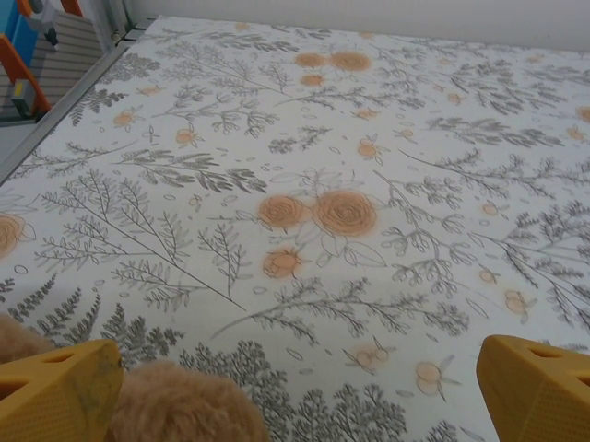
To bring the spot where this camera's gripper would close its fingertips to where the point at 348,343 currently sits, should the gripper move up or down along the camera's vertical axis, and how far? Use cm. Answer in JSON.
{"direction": "down", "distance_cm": 2.6}

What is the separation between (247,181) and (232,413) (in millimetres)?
156

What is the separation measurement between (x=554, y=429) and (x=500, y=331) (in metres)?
0.132

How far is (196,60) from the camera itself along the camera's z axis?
14.14 inches

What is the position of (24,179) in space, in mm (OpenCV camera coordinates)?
(-184, -29, 248)

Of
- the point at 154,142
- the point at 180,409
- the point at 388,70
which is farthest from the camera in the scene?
the point at 388,70

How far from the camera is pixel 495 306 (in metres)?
0.194

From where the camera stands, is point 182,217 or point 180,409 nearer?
point 180,409

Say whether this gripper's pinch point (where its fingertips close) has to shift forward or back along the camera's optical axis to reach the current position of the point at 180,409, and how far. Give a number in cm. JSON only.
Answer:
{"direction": "forward", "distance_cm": 2.7}

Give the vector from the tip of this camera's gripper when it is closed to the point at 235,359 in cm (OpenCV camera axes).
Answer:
(-2.8, 3.1, 8.0)

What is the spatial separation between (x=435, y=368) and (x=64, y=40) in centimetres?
46.3

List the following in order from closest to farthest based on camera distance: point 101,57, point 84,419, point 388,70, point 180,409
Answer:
1. point 84,419
2. point 180,409
3. point 388,70
4. point 101,57

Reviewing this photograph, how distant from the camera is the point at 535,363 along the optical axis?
0.073m

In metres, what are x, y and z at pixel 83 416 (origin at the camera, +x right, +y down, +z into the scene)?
(-0.046, 0.043, 0.079)

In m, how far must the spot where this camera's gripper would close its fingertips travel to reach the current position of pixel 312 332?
0.092

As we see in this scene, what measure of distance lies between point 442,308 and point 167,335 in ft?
0.470

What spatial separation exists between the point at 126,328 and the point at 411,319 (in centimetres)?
14.5

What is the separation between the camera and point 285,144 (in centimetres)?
27.8

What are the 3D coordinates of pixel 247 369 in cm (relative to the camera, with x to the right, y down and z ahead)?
(-2.0, 7.0, 17.0)

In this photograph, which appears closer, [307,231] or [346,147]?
[307,231]

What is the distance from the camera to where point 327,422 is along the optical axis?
15.7 cm

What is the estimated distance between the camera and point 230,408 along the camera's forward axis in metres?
0.129

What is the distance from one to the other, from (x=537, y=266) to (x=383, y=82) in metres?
0.211

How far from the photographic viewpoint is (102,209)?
231 millimetres

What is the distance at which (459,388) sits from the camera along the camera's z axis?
167mm

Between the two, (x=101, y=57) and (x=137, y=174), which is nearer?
(x=137, y=174)

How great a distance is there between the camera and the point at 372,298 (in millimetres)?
195
